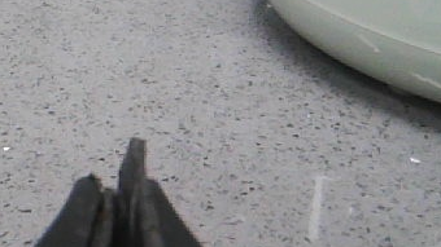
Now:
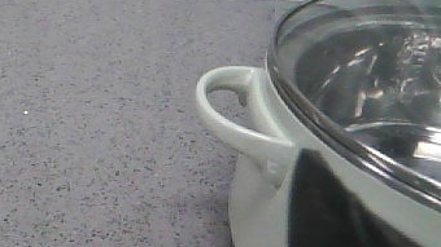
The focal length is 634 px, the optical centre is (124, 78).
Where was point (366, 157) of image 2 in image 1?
out of view
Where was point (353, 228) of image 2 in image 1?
on the gripper
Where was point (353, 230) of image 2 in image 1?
on the gripper
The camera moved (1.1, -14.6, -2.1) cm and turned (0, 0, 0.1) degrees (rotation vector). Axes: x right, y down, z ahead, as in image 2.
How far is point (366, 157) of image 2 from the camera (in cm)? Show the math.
Same point in image 1: out of view, so can't triangulate
Depth by eye ≈ 25.4 cm
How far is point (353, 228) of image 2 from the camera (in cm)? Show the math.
Same point in image 1: it moves with the camera, so can't triangulate
Depth by eye ≈ 9.4 cm
